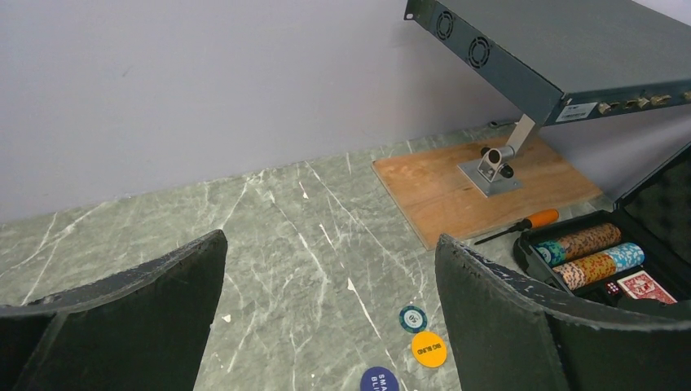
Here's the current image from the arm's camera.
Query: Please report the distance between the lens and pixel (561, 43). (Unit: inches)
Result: 17.2 in
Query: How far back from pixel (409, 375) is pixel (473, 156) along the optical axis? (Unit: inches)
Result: 12.5 in
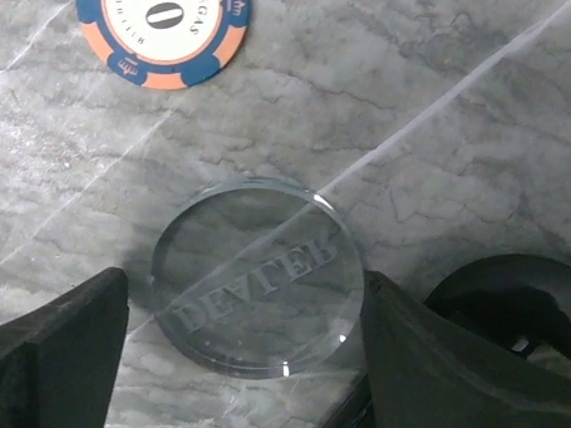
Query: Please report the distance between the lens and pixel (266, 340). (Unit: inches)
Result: 6.2 in
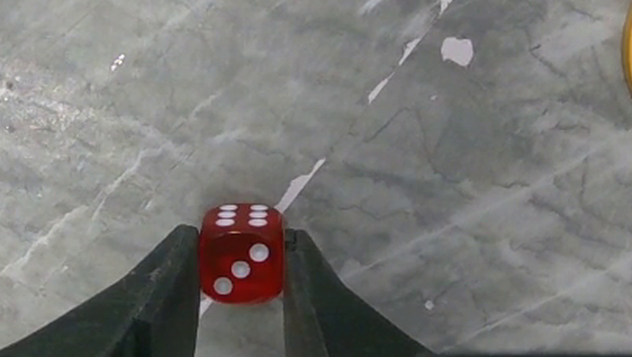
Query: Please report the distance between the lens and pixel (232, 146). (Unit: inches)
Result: 5.9 in
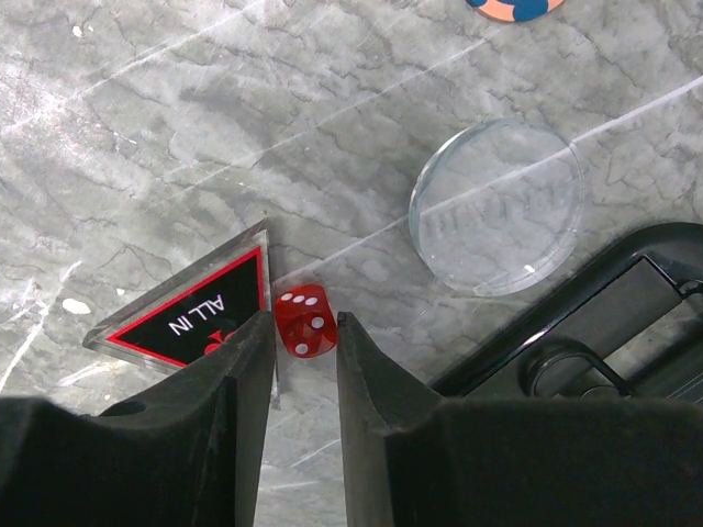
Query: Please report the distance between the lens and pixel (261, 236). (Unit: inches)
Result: 5.7 in
